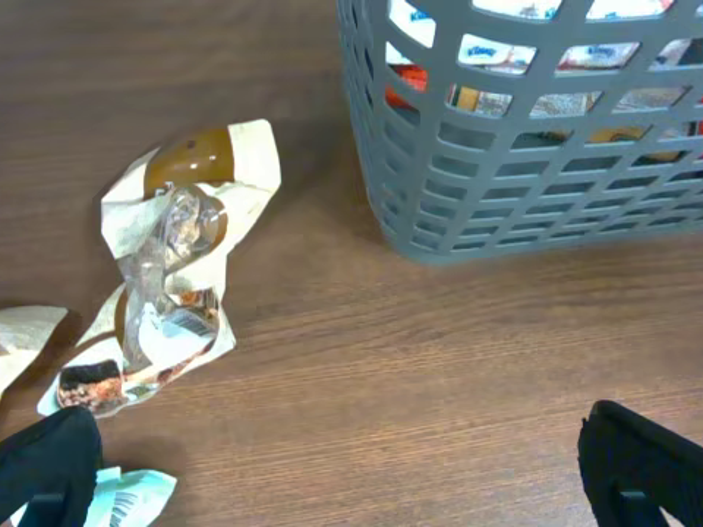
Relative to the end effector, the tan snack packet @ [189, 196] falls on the left.
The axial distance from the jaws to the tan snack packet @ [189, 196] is 23.0 centimeters.
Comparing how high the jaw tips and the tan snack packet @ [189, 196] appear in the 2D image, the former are lower.
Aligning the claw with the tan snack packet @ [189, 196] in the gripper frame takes 10.6 centimeters to the left and 2.5 centimeters down.
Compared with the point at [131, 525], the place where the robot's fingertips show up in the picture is higher.
